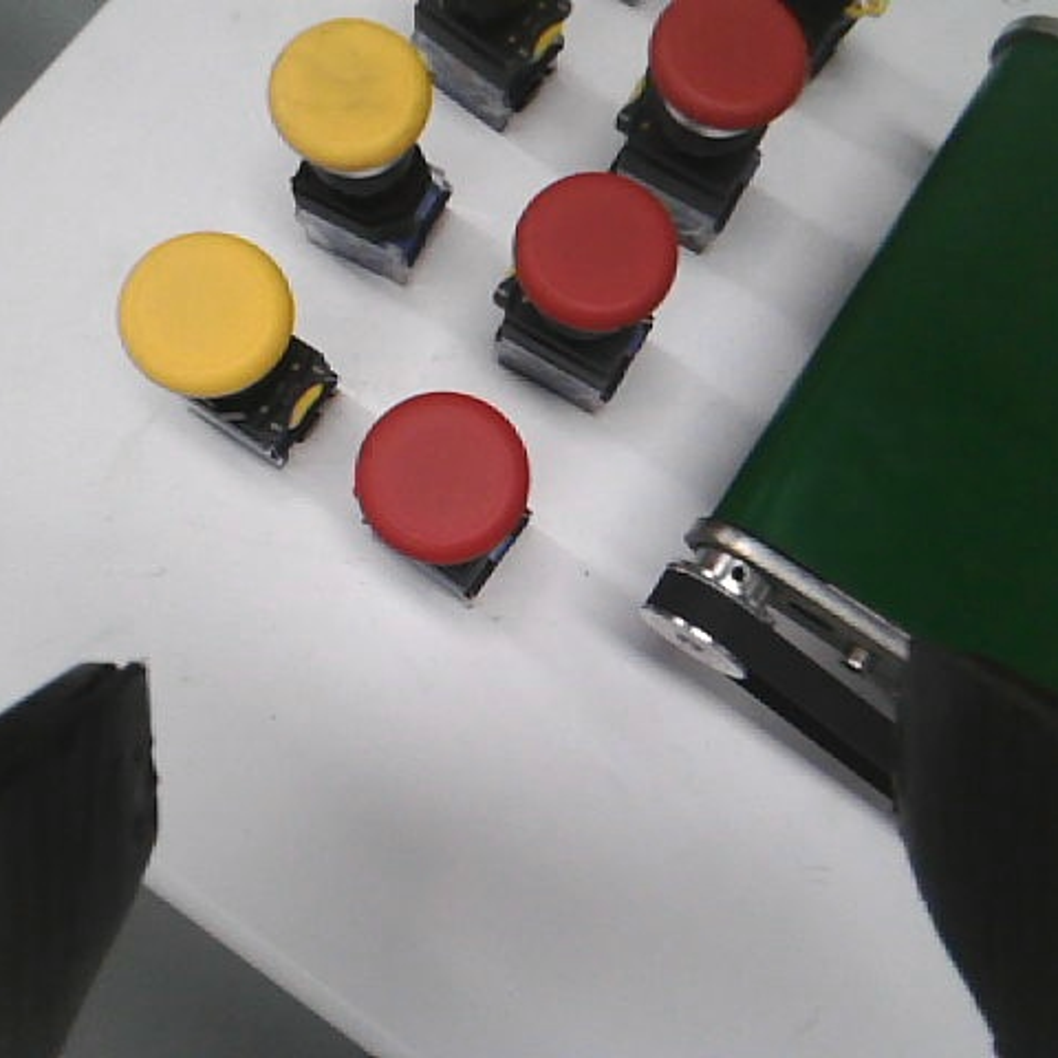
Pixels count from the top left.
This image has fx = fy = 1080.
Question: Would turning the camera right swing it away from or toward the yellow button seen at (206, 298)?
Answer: away from

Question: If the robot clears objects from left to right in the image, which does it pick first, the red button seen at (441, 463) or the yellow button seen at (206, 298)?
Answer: the yellow button

